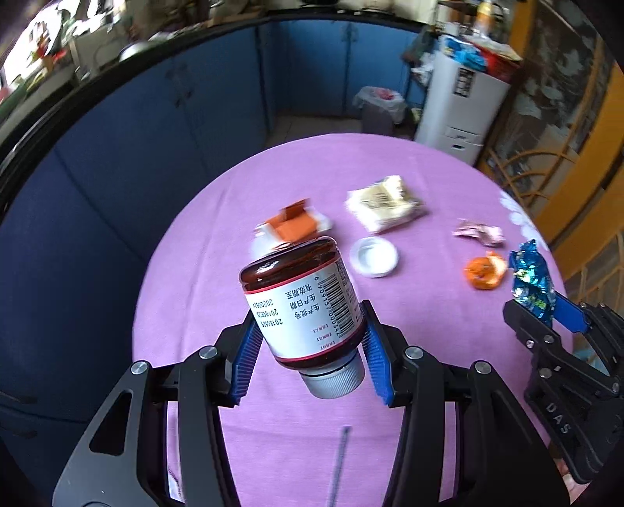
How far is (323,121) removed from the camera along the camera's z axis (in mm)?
1496

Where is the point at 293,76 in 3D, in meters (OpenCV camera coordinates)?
(-0.112, -1.126, 1.257)

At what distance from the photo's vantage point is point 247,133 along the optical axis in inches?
39.51

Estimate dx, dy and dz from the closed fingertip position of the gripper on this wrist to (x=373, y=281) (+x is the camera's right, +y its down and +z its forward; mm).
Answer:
(60, -6, 93)

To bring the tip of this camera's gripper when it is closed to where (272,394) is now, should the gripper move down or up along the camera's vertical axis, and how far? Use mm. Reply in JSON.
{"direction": "down", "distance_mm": 82}

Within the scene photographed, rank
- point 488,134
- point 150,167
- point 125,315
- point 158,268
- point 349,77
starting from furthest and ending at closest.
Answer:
point 349,77 > point 488,134 > point 150,167 > point 125,315 > point 158,268

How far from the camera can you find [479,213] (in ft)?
0.880

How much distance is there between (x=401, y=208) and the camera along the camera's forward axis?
0.253m

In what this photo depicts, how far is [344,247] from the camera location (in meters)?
0.244

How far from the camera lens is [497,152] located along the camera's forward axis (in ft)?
2.844

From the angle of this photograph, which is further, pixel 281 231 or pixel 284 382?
pixel 281 231

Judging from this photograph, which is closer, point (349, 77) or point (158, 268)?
point (158, 268)

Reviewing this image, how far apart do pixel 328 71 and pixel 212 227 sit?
1.469 meters

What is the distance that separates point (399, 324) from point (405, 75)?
161.4 centimetres

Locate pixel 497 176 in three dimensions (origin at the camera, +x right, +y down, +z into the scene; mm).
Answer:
(926, -372, 887)

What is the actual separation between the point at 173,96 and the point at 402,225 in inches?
23.30

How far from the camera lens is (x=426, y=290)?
8.50 inches

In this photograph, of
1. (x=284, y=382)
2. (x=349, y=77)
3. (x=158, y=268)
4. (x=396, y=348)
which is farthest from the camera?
(x=349, y=77)

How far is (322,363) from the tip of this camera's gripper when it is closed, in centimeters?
4.6

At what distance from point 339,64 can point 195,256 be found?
1.509 meters

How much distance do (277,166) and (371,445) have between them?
338 mm

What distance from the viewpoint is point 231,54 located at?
0.645 m

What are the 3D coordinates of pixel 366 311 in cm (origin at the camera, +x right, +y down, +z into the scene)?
(2.6, 2.8, 10.7)

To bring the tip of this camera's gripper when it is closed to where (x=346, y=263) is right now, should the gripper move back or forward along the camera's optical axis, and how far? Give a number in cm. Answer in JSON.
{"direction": "forward", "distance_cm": 10.3}

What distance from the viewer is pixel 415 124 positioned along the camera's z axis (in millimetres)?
1255

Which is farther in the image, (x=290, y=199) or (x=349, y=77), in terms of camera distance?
(x=349, y=77)

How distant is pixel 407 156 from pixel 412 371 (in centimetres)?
33.7
